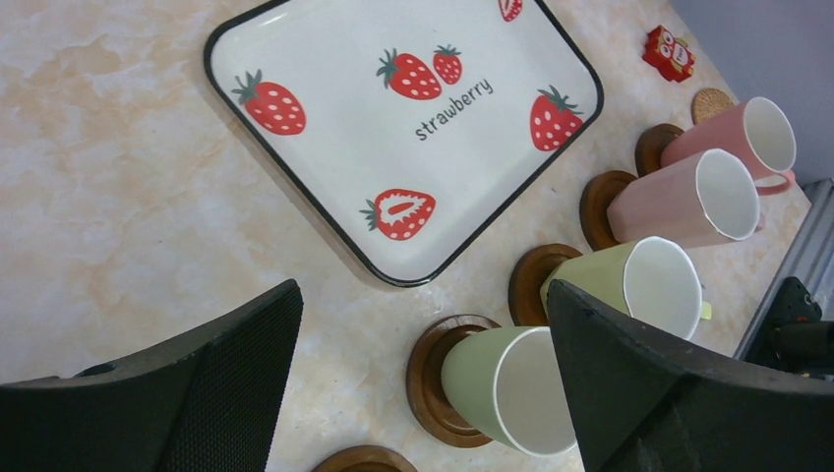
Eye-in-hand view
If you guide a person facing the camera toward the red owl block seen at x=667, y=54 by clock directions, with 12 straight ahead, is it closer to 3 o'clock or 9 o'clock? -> 9 o'clock
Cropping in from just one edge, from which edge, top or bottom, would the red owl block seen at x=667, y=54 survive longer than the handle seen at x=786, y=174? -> Bottom
